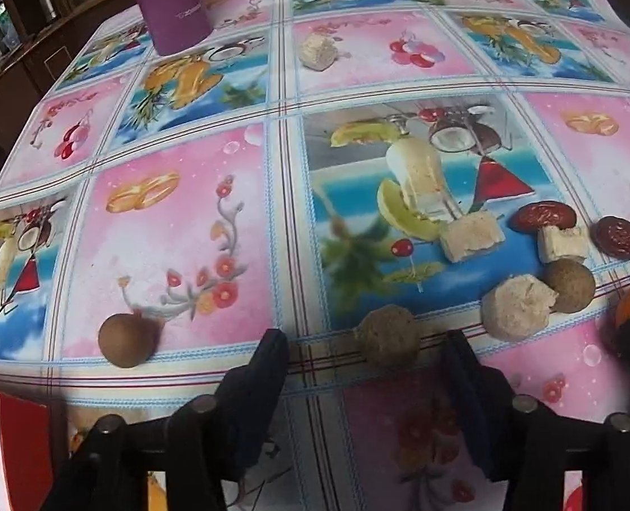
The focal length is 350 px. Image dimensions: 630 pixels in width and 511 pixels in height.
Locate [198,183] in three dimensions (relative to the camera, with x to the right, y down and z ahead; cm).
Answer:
(-6.3, -3.8, 17.8)

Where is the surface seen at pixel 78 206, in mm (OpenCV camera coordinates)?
(-159, -30, 191)

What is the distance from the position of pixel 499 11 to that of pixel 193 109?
12.19 inches

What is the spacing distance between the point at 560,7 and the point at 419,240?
41.0cm

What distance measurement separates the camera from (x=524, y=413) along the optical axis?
6.5 centimetres

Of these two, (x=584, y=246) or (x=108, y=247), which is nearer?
(x=584, y=246)

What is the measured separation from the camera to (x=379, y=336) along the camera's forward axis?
0.114 m

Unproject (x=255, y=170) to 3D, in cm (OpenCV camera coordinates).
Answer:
(-3.1, -4.3, 17.5)

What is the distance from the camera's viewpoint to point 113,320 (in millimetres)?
125

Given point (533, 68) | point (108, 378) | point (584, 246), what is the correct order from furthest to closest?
point (533, 68)
point (108, 378)
point (584, 246)

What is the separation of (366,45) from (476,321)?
0.700ft

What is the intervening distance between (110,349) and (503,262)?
0.553ft

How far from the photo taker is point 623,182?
0.139 meters

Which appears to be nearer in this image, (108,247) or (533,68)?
(108,247)

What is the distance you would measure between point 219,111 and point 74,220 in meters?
0.119

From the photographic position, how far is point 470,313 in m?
0.124

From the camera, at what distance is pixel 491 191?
0.148 meters

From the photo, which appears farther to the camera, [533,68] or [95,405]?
[533,68]

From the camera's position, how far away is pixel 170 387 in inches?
5.03

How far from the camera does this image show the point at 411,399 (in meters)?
0.112

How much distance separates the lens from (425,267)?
0.136 meters

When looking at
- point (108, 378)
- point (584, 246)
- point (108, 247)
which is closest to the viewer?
point (584, 246)

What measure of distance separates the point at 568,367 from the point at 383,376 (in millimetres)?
75
